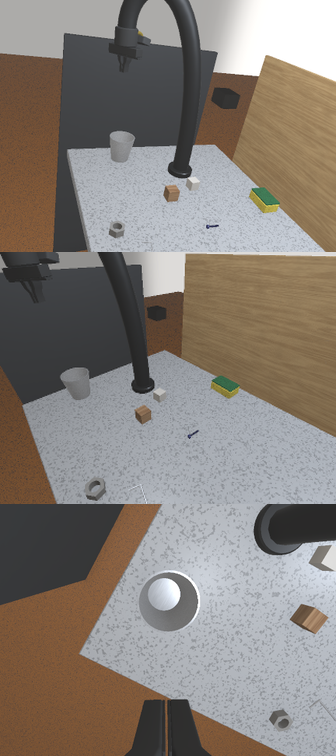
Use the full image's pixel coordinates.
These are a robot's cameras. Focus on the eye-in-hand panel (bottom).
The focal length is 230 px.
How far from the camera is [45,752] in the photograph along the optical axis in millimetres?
1343

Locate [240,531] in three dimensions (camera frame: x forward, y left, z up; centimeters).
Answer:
(39.6, -12.4, 16.9)

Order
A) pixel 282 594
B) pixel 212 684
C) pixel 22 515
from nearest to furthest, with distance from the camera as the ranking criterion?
pixel 22 515, pixel 282 594, pixel 212 684

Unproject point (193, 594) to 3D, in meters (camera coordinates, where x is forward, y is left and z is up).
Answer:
(0.345, -0.038, 0.054)

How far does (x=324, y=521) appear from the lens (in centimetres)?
25.9

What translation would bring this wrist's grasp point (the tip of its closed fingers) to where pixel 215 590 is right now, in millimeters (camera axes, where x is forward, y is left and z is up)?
(318, -88, 112)

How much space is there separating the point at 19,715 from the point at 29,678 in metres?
0.230

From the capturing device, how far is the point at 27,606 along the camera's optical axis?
110.3cm

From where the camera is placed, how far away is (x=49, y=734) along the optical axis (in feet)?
4.305

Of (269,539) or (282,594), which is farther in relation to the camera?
(282,594)

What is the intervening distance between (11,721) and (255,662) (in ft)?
4.514

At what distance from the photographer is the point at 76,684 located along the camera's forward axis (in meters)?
1.240

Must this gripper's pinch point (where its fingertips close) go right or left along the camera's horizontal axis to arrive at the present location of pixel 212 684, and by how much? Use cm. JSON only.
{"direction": "right", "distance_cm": 9.2}

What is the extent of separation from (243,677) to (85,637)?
0.903 m

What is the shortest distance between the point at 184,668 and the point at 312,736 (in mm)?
359

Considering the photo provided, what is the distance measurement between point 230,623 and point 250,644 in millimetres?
63

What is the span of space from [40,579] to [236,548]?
469 millimetres

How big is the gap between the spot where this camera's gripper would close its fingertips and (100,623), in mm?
342

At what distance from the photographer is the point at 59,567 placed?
662 millimetres

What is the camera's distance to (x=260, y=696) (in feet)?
1.625

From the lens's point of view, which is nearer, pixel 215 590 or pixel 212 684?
pixel 215 590

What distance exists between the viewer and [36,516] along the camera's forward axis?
16.02 inches

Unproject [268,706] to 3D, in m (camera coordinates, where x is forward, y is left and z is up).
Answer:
(0.505, -0.219, -0.167)

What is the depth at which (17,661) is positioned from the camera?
117.5 centimetres

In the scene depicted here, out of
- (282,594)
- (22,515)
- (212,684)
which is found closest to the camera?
(22,515)
